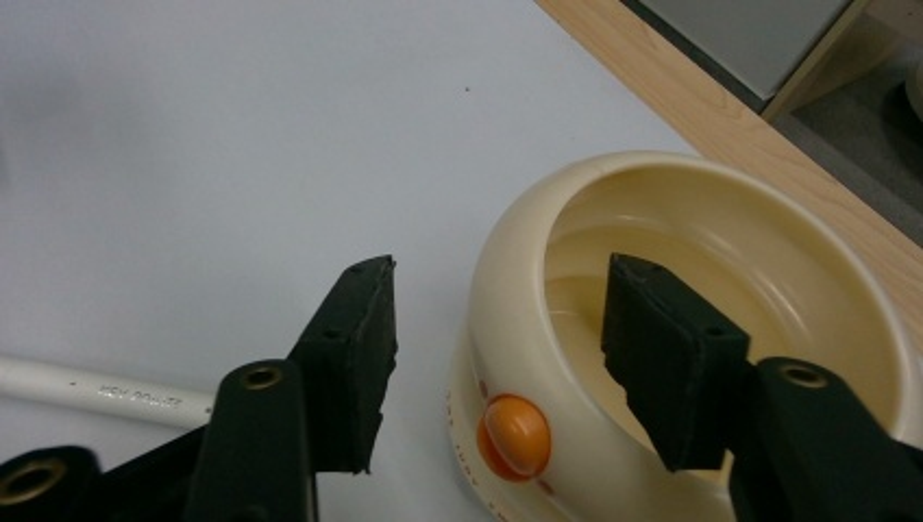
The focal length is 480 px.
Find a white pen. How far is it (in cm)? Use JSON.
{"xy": [35, 381], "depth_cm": 16.1}
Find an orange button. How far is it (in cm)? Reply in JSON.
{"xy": [514, 433], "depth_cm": 9.8}
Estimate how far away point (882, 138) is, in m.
1.285
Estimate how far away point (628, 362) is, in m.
0.090
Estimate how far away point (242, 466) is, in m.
0.052
